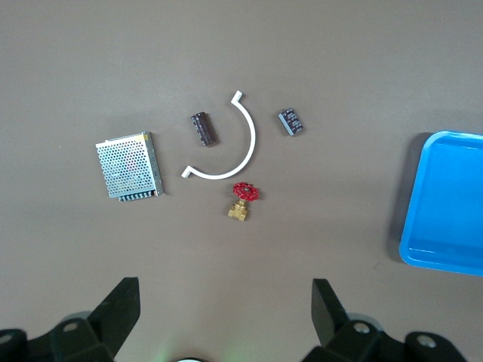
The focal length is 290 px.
Teleop here, how wide is the perforated metal box so I can set the jaws in inches?
=> About 4.1 inches.
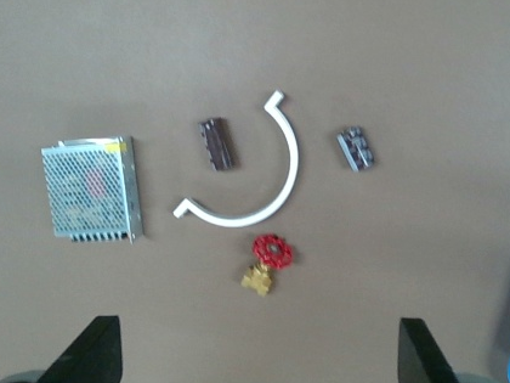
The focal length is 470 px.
Teleop here, how wide is the grey perforated metal box so I can set the jaws in inches?
=> About 4.2 inches.
